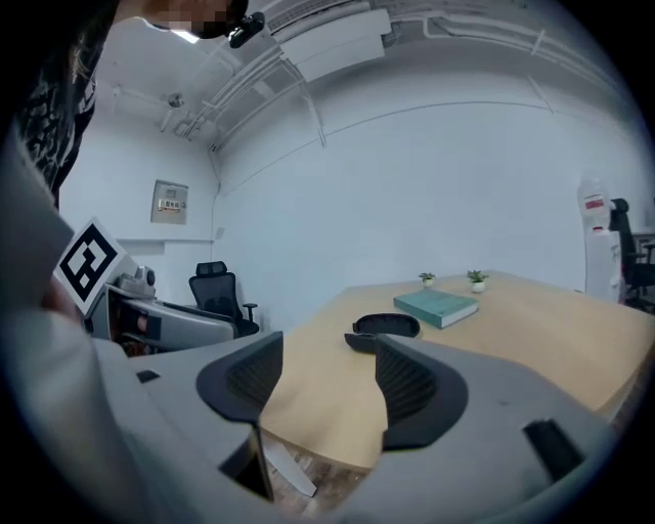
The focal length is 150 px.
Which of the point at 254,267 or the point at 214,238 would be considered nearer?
the point at 254,267

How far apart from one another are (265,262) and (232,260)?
0.652 m

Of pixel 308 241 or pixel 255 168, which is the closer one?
pixel 308 241

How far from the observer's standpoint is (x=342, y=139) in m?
1.175

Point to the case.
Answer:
(381,331)

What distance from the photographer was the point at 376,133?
1048 millimetres

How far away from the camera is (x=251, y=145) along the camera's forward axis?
169.2 cm

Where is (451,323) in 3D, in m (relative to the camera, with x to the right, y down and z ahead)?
(0.333, 0.178, 0.327)

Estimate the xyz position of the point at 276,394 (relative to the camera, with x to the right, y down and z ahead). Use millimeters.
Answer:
(-88, 239, 209)

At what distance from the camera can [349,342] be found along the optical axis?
327 mm

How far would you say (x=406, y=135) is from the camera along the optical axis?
949mm

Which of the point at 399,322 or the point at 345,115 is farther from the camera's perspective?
the point at 345,115

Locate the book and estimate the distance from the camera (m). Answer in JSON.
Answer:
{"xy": [435, 306], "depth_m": 0.399}

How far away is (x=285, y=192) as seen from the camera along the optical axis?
144.5 cm

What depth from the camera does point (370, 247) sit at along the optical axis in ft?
3.666

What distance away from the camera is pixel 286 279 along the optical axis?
1.474m

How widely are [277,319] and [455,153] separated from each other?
221.0 centimetres

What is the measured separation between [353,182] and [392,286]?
2.762 ft

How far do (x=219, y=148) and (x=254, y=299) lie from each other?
2498mm
